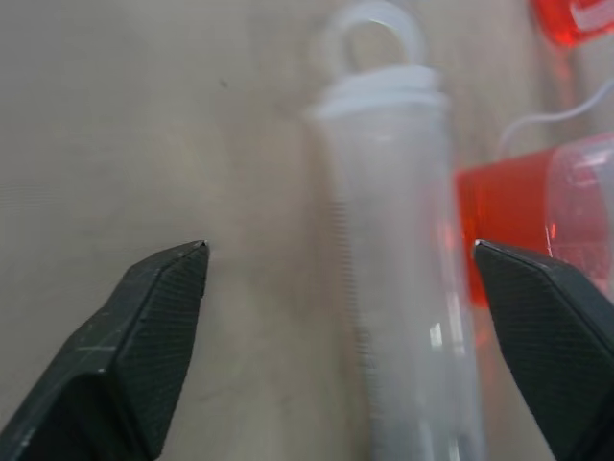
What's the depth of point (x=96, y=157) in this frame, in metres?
0.09 m
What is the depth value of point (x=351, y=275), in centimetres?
12 cm
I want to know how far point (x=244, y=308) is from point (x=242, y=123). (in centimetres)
5 cm
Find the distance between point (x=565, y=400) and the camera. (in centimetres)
7 cm
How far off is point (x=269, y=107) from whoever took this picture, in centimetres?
11 cm
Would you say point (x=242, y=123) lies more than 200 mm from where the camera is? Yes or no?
no
